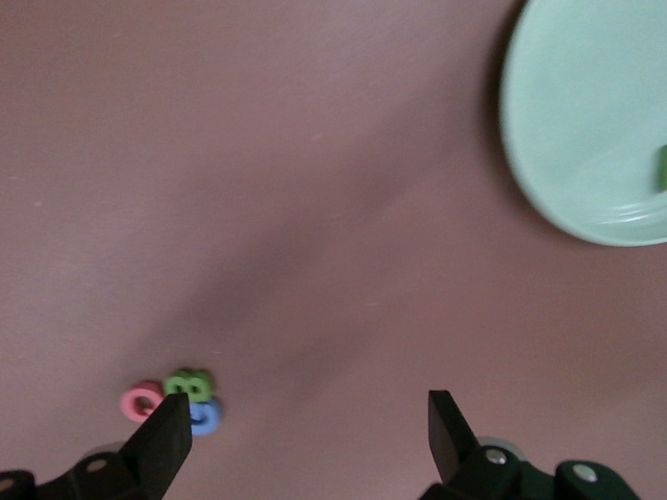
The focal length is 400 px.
Input: Up or down, in the image from the gripper's camera, to point the fingers at the mint plate at pixel column 584, row 136? Use a full sentence.
Output: As shown by the wrist cam, the gripper reaches the mint plate at pixel column 584, row 136 in aim by moving up.
Input: left or right to line up w/ the mint plate at pixel column 584, row 136? Use a full sentence.
Output: The lateral correction needed for the mint plate at pixel column 584, row 136 is to the right.
Input: How far does the TCP still need to travel forward to reach the level of the mint plate at pixel column 584, row 136? Use a full sentence.
Output: In the pointing direction, the distance still to close between the jaws and the mint plate at pixel column 584, row 136 is 4 inches.
